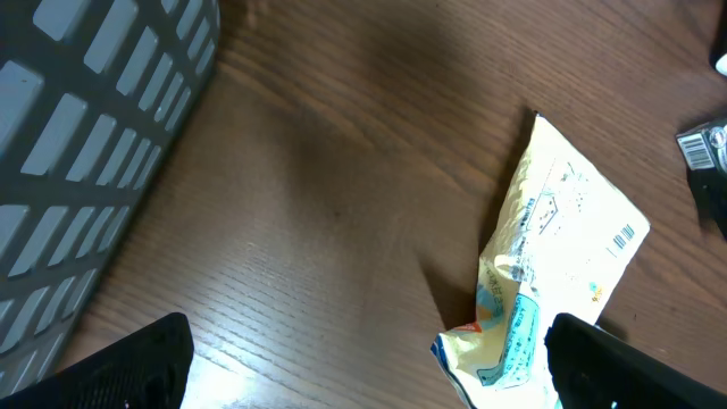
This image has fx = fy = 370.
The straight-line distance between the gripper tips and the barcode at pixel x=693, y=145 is 37 cm.
